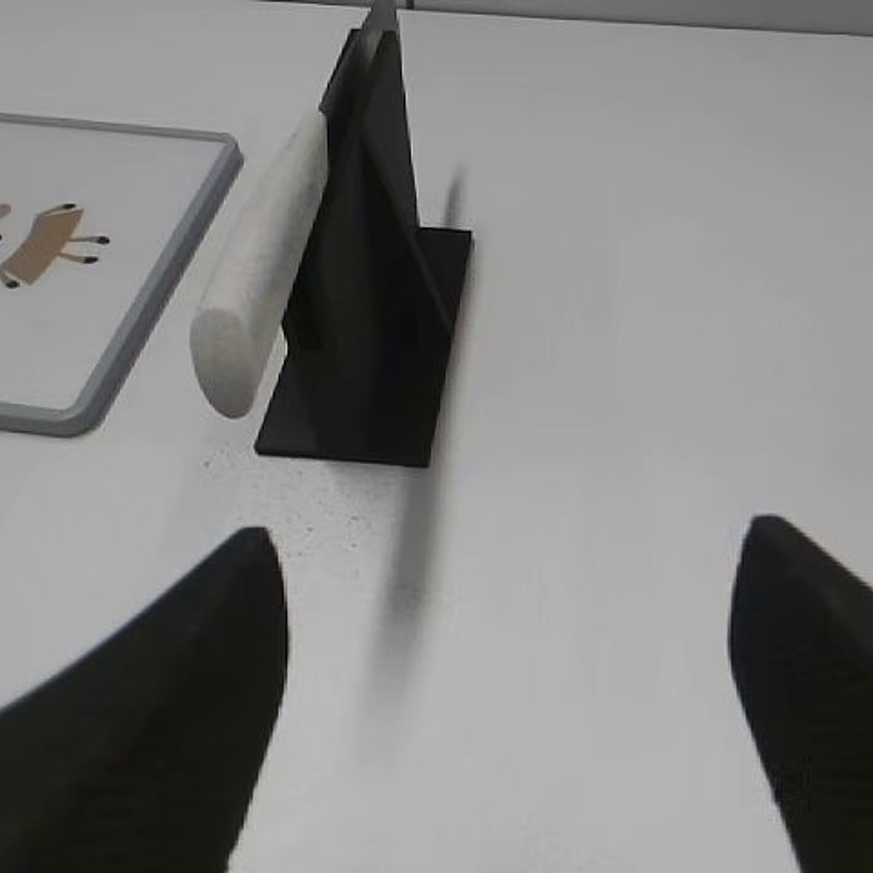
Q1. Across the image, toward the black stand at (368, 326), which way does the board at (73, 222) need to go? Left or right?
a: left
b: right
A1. b

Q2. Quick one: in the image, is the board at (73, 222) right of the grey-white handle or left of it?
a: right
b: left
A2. b

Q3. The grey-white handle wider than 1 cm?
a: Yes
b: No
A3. a

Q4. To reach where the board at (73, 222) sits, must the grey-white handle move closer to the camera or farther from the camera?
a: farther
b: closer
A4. a

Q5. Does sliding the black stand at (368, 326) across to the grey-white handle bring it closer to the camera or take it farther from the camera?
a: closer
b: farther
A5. a

